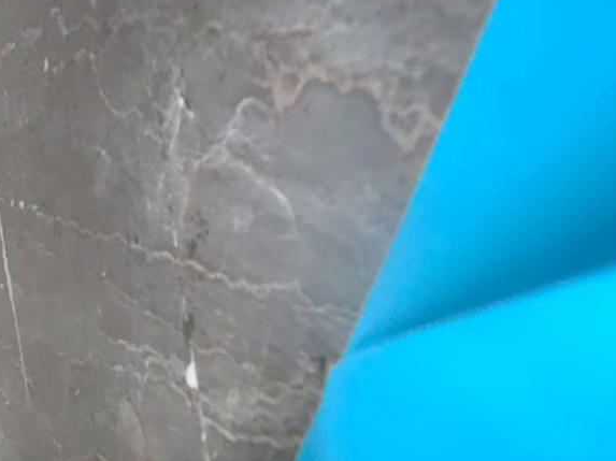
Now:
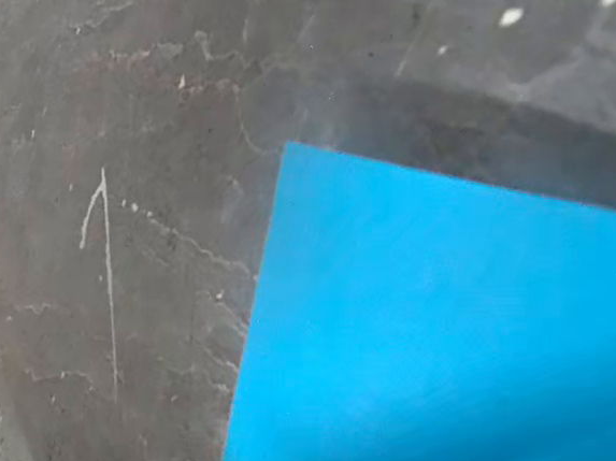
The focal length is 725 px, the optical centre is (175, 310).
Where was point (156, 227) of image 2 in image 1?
[42, 219]
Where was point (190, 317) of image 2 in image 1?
[82, 303]
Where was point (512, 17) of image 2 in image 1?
out of view
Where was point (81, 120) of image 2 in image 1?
out of view
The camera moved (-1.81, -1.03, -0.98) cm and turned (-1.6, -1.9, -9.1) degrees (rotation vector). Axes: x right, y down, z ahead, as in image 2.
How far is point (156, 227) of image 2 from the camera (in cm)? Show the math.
In image 1: (42, 219)
Lens distortion: small
Without the rotation = (42, 219) rotated by (1.6, 1.9, 9.1) degrees = (84, 181)
Shift in x = 84 − 156 = -72 px
Pixels from centre = 84 − 175 = -91 px
Depth = (focal length × move right − pixels from centre × move ahead) ÷ shift = (725 × (-1.81) − (-91) × (-0.98)) ÷ (-72) = (-1312.25 − 89.18) ÷ (-72) = -1401.43 ÷ (-72) = 19.5 cm
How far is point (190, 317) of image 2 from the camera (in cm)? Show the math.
In image 1: (82, 303)
Lens distortion: small
Without the rotation = (82, 303) rotated by (1.6, 1.9, 9.1) degrees = (110, 270)
Shift in x = 110 − 190 = -80 px
Pixels from centre = 110 − 175 = -65 px
Depth = (focal length × move right − pixels from centre × move ahead) ÷ shift = (725 × (-1.81) − (-65) × (-0.98)) ÷ (-80) = (-1312.25 − 63.7) ÷ (-80) = -1375.95 ÷ (-80) = 17.2 cm
